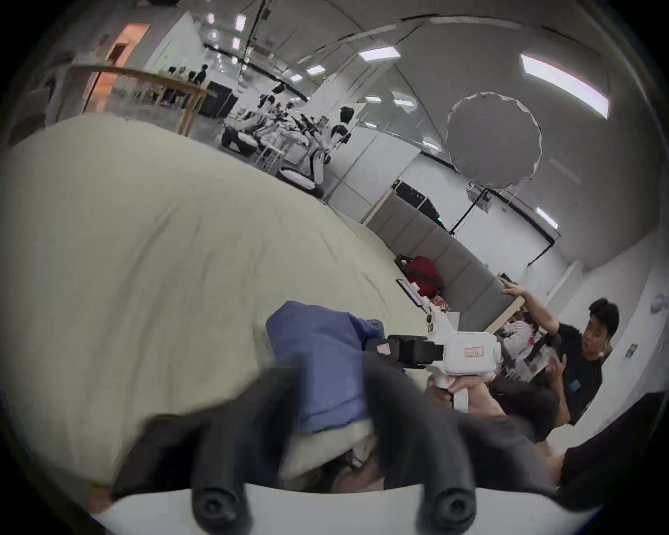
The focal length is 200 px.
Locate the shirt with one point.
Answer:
[317, 346]

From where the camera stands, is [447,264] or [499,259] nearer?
[447,264]

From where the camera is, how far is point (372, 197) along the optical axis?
299.3 centimetres

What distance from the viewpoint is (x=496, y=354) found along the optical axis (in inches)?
8.79

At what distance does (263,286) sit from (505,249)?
7417 millimetres

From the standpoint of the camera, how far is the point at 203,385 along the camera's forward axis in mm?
133

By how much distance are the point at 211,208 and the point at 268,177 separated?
2.091 ft

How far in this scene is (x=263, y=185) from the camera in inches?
28.61

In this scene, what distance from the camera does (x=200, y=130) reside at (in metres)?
2.936

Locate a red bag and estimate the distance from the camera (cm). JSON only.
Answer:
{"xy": [424, 277], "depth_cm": 97.0}

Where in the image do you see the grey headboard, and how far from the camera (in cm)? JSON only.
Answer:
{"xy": [453, 259], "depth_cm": 99.1}

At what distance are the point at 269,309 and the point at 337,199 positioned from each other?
11.396 feet

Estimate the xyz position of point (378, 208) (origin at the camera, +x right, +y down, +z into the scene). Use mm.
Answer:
(343, -463, 1476)

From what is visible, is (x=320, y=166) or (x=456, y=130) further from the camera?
(x=320, y=166)

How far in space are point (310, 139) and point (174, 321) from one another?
2.788 metres

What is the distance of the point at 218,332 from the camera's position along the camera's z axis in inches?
7.31

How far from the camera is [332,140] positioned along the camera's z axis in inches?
86.51

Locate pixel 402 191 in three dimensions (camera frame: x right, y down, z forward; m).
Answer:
(1.647, -1.888, 4.438)

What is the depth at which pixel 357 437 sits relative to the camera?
0.594 ft
